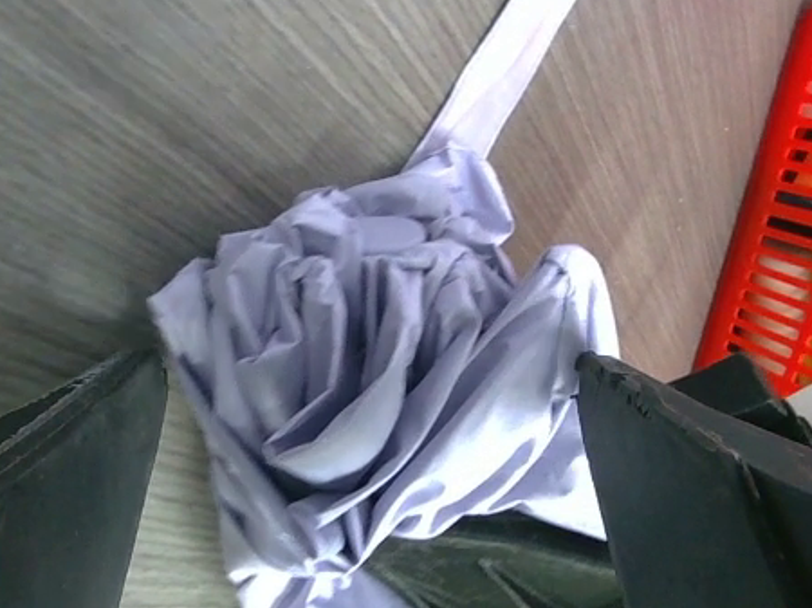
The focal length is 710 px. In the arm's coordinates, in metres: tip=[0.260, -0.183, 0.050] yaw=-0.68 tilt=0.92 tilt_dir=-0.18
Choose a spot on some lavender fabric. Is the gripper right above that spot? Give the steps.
Lavender fabric: pixel (378, 381)
Going straight down, the gripper lands at: (370, 373)
Gap right in the image: about -0.005 m
Gap up in the image: about 0.003 m
Image right, in the arm's axes = (cos(yaw), sin(yaw)) = (cos(-0.68), sin(-0.68)) = (0.778, -0.629)
Image up, in the arm's axes = (-sin(yaw), cos(yaw)) = (0.629, 0.778)
Move = gap right * image right + gap up * image up = -0.005 * (0.778, -0.629) + 0.003 * (0.629, 0.778) = (-0.002, 0.005) m
New position = tip + move = (0.260, -0.183) + (-0.002, 0.005) = (0.258, -0.178) m
Distance to move = sqrt((-0.002)^2 + 0.005^2) = 0.005 m
Lined up (within 0.02 m)? 0.005 < 0.02, so yes
